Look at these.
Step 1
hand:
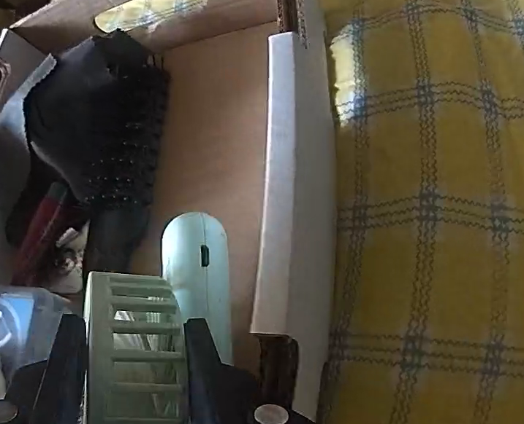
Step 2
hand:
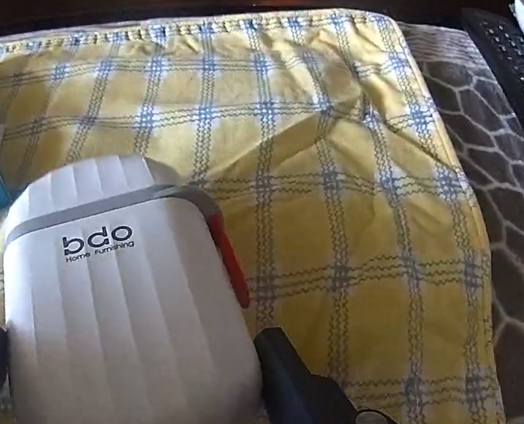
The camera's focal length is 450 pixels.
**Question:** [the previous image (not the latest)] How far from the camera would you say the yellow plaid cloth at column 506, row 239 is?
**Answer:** Approximately 142 millimetres

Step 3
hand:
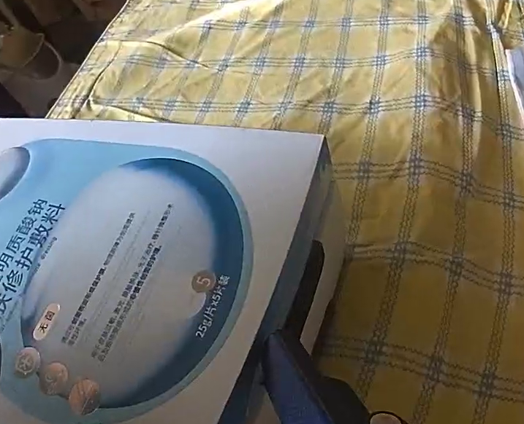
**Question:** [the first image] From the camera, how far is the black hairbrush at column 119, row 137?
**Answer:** Approximately 212 millimetres

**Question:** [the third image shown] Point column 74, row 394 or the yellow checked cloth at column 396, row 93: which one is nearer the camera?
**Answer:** Point column 74, row 394

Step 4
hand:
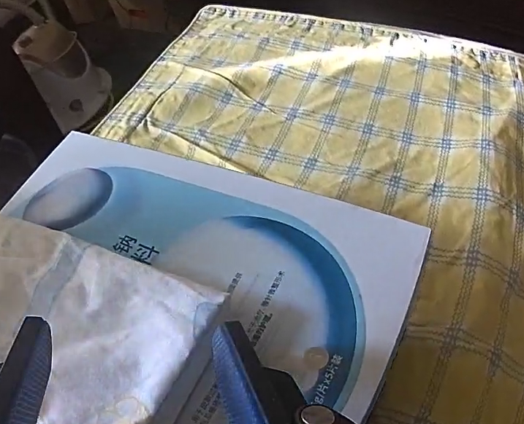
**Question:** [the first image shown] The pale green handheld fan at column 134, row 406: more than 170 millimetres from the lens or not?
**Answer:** Nope

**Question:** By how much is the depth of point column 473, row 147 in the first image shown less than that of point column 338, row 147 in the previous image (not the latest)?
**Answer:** 95 millimetres

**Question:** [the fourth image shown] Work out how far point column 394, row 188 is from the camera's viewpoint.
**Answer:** Approximately 278 millimetres

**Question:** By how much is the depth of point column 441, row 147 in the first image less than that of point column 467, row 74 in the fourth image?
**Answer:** 183 millimetres

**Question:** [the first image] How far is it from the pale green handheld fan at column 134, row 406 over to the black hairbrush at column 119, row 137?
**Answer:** Approximately 149 millimetres

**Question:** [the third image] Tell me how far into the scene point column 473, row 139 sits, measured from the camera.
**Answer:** Approximately 228 millimetres

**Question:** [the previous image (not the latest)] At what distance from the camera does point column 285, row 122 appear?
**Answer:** Approximately 271 millimetres

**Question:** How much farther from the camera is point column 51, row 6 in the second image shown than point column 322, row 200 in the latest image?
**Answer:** 508 millimetres

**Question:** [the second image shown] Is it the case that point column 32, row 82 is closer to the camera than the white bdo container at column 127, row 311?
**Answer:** Nope

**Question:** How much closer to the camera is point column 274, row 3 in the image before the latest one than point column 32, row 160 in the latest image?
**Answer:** 501 millimetres

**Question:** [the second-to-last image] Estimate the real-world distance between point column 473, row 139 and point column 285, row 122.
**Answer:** Approximately 114 millimetres

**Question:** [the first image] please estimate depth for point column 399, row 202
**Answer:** Approximately 159 millimetres

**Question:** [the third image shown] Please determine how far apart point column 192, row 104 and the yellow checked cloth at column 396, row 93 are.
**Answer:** Approximately 144 millimetres

